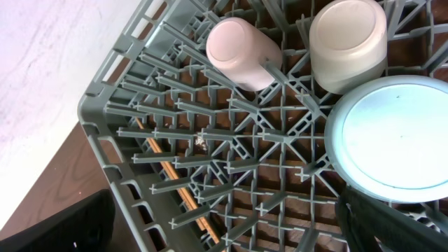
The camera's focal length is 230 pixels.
From the image, the width of the white cup @ x=240, y=46 is estimated at 6.1 centimetres.
The object referred to as the white cup @ x=240, y=46 is roughly 8.7 centimetres long.
Between the grey rack and the white cup @ x=240, y=46, the nearer to the camera turns out to be the white cup.
In the real scene, the white cup @ x=240, y=46 and the grey rack @ x=277, y=150 are separated by 14.4 centimetres, point to point.
